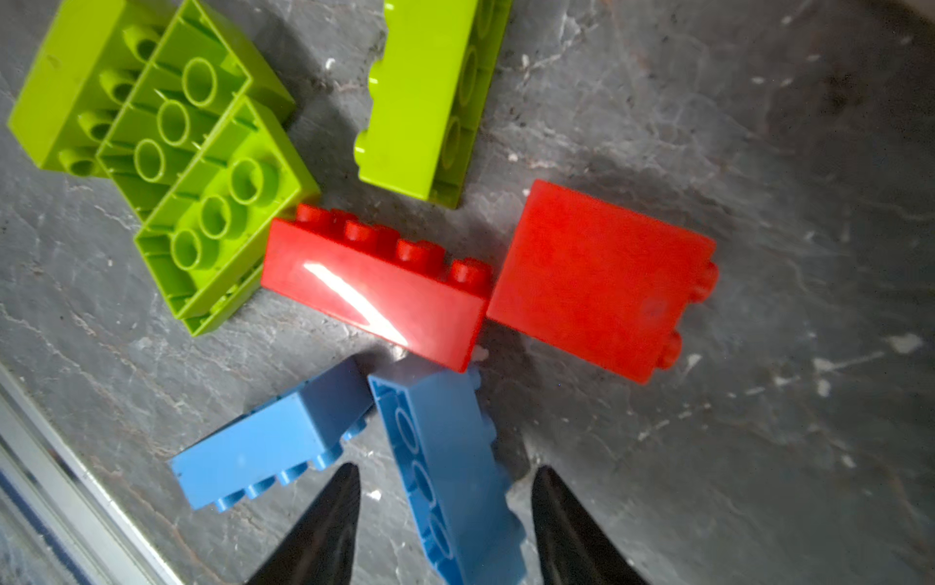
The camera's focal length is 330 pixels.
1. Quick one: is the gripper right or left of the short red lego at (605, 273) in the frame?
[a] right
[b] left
b
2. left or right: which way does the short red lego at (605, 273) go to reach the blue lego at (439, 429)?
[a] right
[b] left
b
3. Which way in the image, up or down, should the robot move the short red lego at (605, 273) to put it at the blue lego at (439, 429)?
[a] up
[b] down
b
